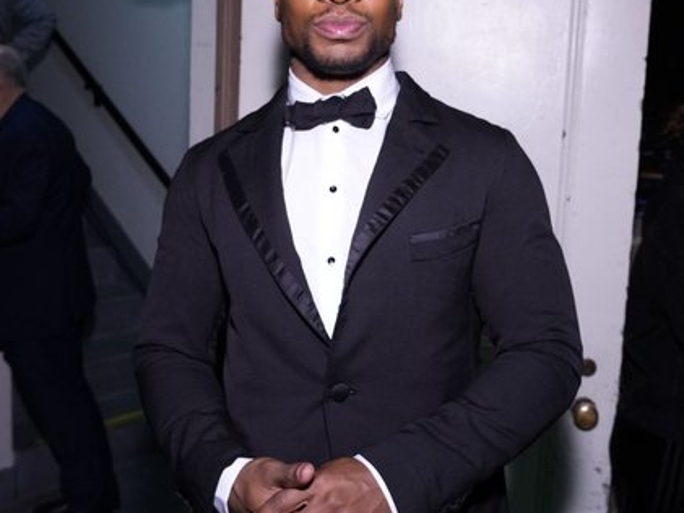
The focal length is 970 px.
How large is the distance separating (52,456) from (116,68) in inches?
91.7

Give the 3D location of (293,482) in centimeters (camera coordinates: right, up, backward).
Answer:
(-6, -28, -121)

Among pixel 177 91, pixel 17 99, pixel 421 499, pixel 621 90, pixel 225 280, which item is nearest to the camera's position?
pixel 421 499

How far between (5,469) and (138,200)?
1.82 m

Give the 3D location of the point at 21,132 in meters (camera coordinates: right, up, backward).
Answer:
(-1.19, 0.46, -3.62)

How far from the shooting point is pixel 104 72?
18.5 ft

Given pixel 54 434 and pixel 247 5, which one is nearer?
pixel 247 5

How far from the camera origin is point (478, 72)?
82.4 inches

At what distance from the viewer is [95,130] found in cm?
562

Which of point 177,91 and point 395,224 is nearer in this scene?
point 395,224

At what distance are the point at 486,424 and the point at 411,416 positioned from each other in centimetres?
17

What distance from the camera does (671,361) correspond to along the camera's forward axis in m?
2.40

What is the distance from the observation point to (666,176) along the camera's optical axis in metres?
2.47

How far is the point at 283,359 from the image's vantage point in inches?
57.8

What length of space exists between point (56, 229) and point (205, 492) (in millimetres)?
2625

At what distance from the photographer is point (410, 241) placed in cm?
143

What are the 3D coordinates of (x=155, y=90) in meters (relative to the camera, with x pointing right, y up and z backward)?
(-1.02, 0.91, -5.33)

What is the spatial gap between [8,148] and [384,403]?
2604 mm

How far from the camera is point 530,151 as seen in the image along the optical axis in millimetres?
2098

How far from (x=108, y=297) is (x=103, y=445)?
1.39 meters

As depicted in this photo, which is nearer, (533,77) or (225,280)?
(225,280)

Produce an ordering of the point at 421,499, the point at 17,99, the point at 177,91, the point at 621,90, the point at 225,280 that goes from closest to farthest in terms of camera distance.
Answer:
the point at 421,499 → the point at 225,280 → the point at 621,90 → the point at 17,99 → the point at 177,91

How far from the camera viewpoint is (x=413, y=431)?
1.30 m
